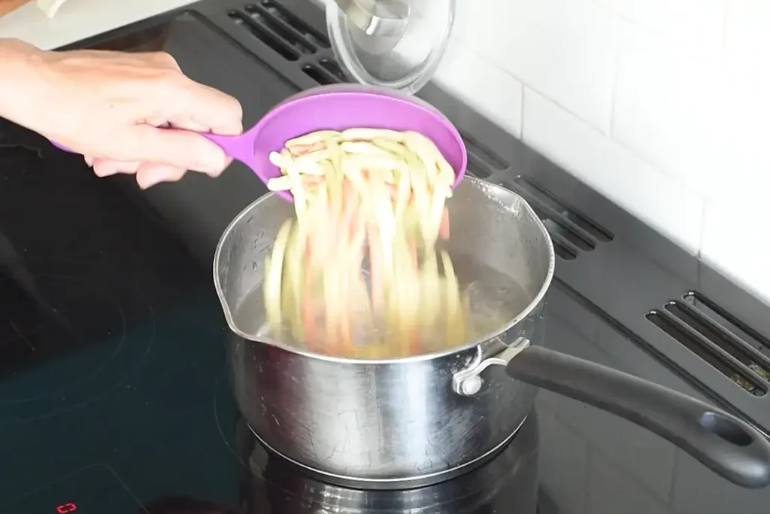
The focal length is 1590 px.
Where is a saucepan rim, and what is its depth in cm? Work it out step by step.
Pixel: (409, 357)
Opposite edges: (222, 304), (552, 277)
Size in pixels = √((552 − 222)² + (304 − 277)²) = 331 px
True size ≈ 16.5 cm
Distance = focal length × true size / size in pixels = 1590 × 16.5 / 331 = 79.3 cm
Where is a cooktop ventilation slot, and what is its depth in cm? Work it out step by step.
Pixel: (560, 220)
Opposite edges: (513, 179), (595, 249)
Size in pixels = √((595 − 513)² + (249 − 179)²) = 108 px
True size ≈ 6.5 cm
Distance = focal length × true size / size in pixels = 1590 × 6.5 / 108 = 95.7 cm
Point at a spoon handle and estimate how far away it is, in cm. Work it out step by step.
Pixel: (222, 141)
Opposite edges: (52, 143), (252, 147)
Size in pixels = √((252 − 52)² + (147 − 143)²) = 200 px
True size ≈ 11.2 cm
Distance = focal length × true size / size in pixels = 1590 × 11.2 / 200 = 89.0 cm
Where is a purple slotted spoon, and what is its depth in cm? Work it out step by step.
Pixel: (338, 118)
Opposite edges: (55, 142), (446, 118)
Size in pixels = √((446 − 55)² + (142 − 118)²) = 392 px
True size ≈ 22.0 cm
Distance = focal length × true size / size in pixels = 1590 × 22.0 / 392 = 89.2 cm
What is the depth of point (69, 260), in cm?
97.3
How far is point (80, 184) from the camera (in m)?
1.037
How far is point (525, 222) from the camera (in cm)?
88.8
